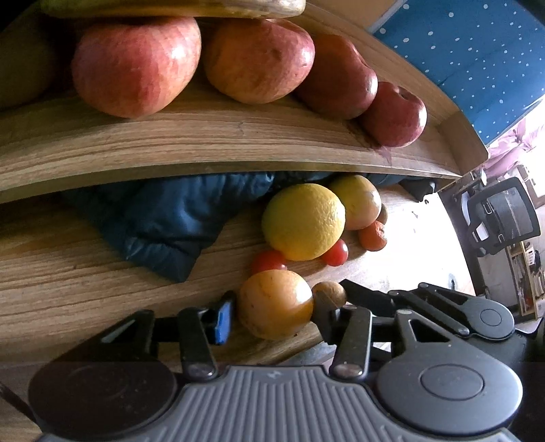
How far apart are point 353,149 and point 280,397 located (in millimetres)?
181

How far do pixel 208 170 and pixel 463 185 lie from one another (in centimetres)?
189.0

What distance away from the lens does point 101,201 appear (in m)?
0.121

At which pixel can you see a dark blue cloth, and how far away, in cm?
(163, 224), 13.3 cm

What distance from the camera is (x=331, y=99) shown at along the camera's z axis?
156 mm

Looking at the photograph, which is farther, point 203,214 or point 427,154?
point 427,154

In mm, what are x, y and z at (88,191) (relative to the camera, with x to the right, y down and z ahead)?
(-107, -26, 114)

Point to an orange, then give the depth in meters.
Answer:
[275,304], 0.128 meters

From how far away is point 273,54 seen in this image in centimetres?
10.6

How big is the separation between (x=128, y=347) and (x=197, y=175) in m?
0.095

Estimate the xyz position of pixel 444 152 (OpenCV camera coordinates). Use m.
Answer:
(0.276, -0.139, 0.328)

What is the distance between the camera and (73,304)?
0.373 ft

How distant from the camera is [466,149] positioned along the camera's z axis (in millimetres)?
326

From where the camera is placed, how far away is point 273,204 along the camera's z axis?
0.169m

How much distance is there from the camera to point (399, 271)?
0.862 feet

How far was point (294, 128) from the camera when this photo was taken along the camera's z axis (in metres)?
0.158

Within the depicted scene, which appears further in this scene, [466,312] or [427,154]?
[427,154]

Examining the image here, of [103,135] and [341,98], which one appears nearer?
[103,135]

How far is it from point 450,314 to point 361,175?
13.5cm
